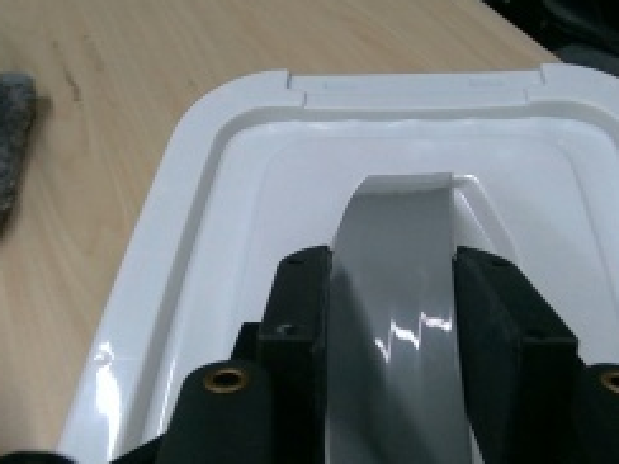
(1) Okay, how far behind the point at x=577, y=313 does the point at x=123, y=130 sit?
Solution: About 25.3 cm
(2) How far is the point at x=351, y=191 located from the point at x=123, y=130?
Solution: About 27.5 cm
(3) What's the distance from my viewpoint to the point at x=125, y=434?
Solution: About 11.3 cm
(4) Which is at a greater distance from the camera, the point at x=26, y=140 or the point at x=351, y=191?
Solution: The point at x=26, y=140
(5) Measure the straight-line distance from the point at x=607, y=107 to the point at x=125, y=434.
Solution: About 17.5 cm
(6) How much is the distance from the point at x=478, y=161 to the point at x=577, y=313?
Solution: About 6.0 cm
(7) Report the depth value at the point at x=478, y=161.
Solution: About 18.1 cm
